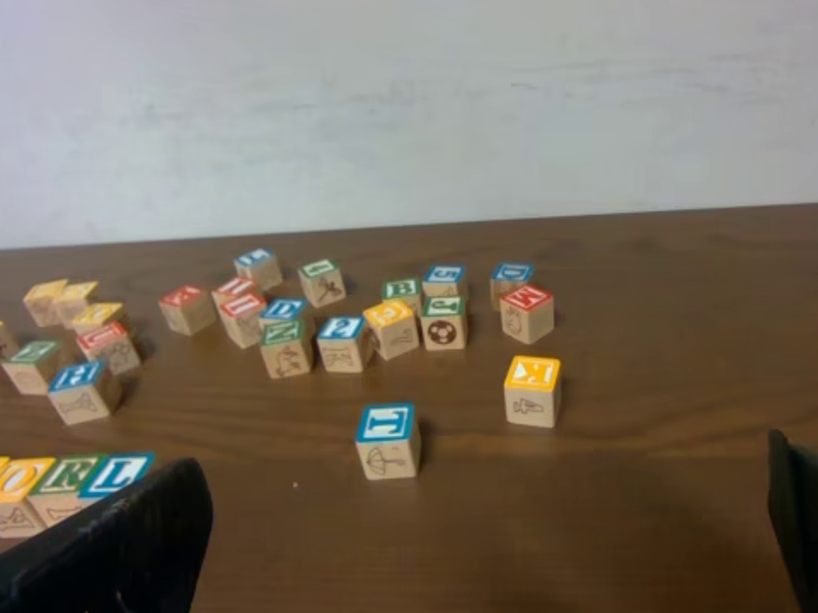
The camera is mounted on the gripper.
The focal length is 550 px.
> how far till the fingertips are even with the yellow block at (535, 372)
21.6 cm
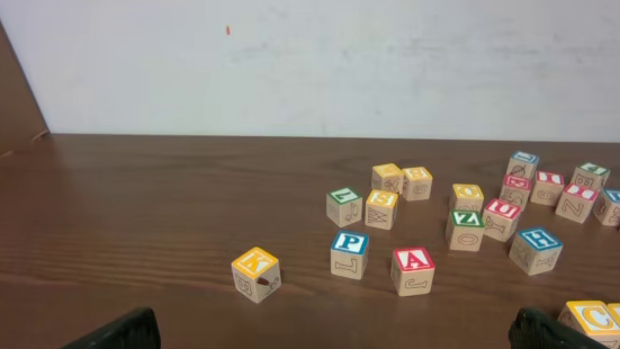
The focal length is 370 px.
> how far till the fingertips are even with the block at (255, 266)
18.2 cm
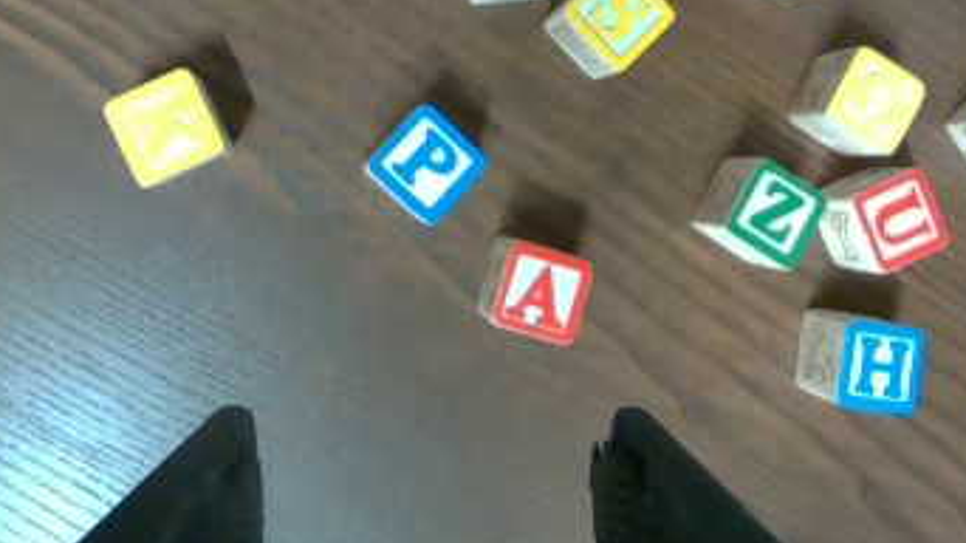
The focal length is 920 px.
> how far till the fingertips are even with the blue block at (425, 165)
20.2 cm
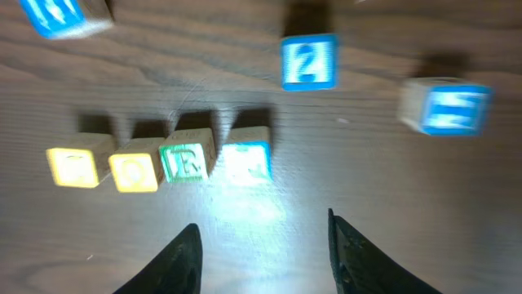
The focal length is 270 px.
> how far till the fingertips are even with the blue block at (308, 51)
8.6 cm
